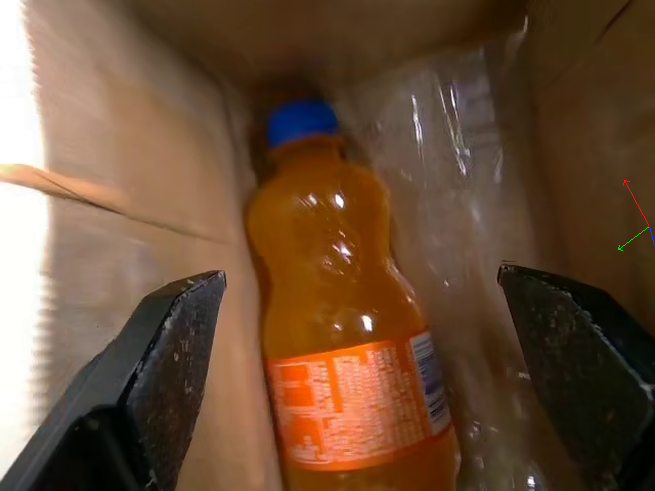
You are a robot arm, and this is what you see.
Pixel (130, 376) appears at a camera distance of 6.0 cm.
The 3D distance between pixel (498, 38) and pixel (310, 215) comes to 10.5 cm.
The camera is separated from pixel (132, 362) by 6.2 cm.
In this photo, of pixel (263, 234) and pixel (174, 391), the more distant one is pixel (263, 234).
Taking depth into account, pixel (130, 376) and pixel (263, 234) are 10.0 cm apart.
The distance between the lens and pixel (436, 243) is 16.9 cm.
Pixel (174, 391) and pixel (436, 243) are 12.5 cm apart.
